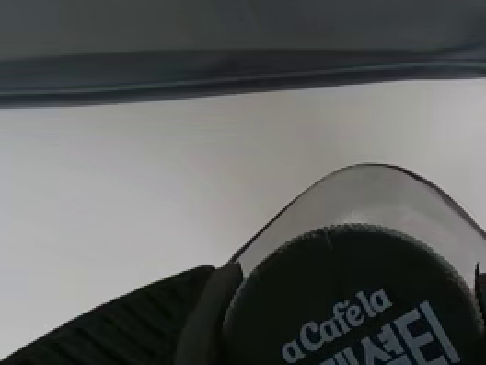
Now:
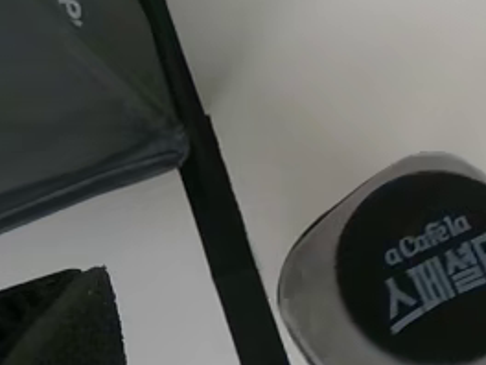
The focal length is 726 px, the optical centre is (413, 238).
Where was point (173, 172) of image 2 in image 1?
[484, 80]
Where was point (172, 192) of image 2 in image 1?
[475, 97]
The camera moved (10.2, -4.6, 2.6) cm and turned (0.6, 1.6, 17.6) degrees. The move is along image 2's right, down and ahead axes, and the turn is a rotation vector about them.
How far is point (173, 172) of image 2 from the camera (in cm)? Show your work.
Same point in image 1: (484, 80)
Lens distortion: small
Corrected for the turn = (484, 80) rotated by (-0.6, -1.6, -17.6) degrees = (414, 77)
Disparity in x = 414 - 173 = 241 px
Pixels from centre = 414 - 413 = 1 px
Depth = (focal length · move right - pixels from centre · move ahead) / disparity = (726 · 10.2 - 1 · 2.6) / 241 = (7405.2 - 2.6) / 241 = 7402.6 / 241 = 30.7 cm
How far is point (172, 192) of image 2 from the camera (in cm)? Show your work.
Same point in image 1: (475, 97)
Lens distortion: small
Corrected for the turn = (475, 97) rotated by (-0.6, -1.6, -17.6) degrees = (411, 96)
Disparity in x = 411 - 172 = 239 px
Pixels from centre = 411 - 413 = -2 px
Depth = (focal length · move right - pixels from centre · move ahead) / disparity = (726 · 10.2 - (-2) · 2.6) / 239 = (7405.2 - (-5.2)) / 239 = 7410.4 / 239 = 31.0 cm
